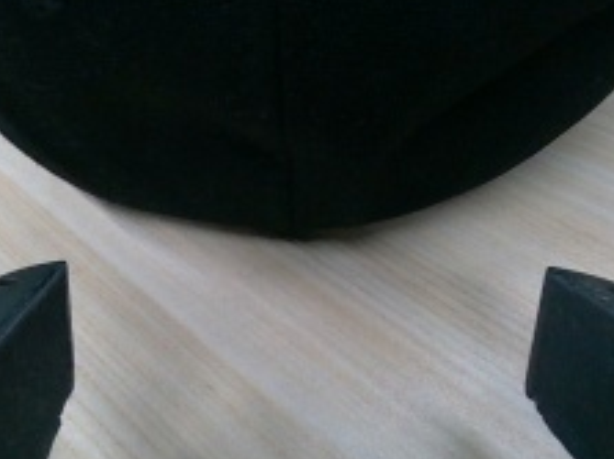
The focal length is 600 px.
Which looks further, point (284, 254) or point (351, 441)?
point (284, 254)

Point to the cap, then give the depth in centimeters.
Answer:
(307, 59), 9.1 centimeters

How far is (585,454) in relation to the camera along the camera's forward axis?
0.09 meters

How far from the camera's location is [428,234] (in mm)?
148

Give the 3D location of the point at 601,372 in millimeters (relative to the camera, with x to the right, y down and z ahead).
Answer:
(38, 19, 82)

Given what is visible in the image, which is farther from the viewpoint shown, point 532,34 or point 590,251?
point 590,251

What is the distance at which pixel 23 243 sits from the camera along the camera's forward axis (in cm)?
14.8

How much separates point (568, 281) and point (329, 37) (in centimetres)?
4.9

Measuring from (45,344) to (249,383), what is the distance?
5.4cm

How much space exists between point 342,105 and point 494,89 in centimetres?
3.4

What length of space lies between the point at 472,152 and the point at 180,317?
0.07 metres

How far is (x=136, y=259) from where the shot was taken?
0.473 feet

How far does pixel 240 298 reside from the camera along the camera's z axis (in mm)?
137

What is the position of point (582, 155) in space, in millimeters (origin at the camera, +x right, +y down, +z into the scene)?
(70, -19, 163)

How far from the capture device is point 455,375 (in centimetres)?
12.6

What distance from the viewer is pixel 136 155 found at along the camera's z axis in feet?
0.39

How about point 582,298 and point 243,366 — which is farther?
point 243,366

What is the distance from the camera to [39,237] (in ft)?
0.49
